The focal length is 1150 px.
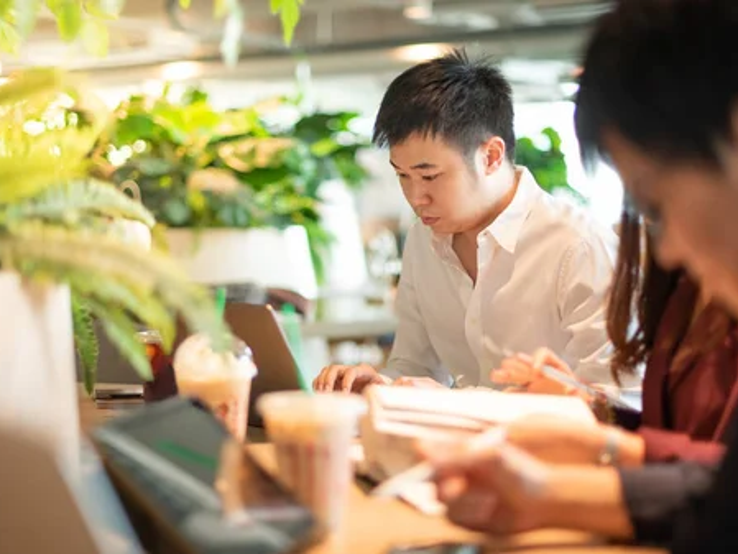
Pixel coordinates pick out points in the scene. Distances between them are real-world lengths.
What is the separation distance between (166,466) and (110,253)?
230 mm

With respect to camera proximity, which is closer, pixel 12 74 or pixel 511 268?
pixel 12 74

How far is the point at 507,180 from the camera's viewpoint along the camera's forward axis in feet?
9.85

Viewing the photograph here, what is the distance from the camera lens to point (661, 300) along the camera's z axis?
1.84 metres

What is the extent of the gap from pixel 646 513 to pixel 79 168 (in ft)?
2.48

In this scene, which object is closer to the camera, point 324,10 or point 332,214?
point 332,214

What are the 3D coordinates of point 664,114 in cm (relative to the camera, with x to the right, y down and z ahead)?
(29, -16, 112)

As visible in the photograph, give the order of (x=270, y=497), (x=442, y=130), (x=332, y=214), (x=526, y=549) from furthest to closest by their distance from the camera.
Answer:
(x=332, y=214) > (x=442, y=130) > (x=526, y=549) > (x=270, y=497)

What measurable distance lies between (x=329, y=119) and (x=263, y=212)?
85 cm

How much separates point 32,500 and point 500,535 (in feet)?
1.59

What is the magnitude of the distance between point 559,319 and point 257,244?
934 mm

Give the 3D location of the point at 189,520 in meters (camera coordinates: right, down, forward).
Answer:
(-0.15, 0.21, 0.99)

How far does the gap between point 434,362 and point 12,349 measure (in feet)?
7.00

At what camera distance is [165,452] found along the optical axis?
1.05 metres

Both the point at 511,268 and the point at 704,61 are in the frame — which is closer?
the point at 704,61

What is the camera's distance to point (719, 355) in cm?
176

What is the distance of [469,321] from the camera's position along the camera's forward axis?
3.01m

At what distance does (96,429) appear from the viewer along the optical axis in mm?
1038

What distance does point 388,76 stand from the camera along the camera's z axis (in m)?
10.4

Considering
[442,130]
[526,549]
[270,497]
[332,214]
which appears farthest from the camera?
[332,214]

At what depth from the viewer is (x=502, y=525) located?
46.8 inches

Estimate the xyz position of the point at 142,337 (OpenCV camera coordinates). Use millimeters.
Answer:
(-433, 116, 2181)

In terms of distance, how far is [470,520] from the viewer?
46.4 inches
